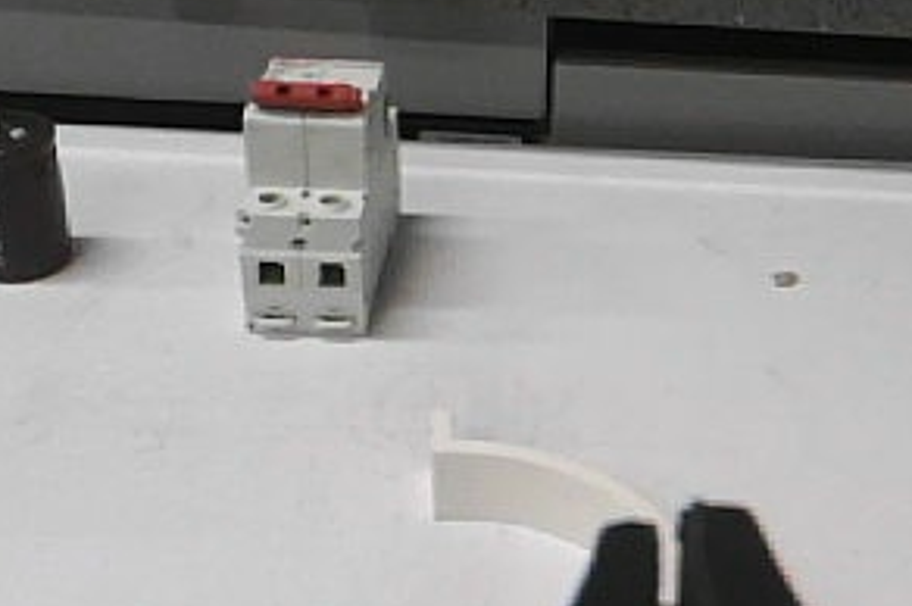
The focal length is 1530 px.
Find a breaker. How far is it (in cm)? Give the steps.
Pixel: (320, 210)
Endpoints: (318, 60), (318, 335)
Span in pixels = 335 - 60 = 275 px
True span ~ 8.3 cm
Depth = focal length * true span / span in pixels = 1530 * 8.3 / 275 = 46.2 cm
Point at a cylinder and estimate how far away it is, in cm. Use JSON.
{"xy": [1, 154], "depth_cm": 46.2}
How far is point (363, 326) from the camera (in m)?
0.47
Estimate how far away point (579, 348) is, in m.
0.47
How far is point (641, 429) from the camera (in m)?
0.44
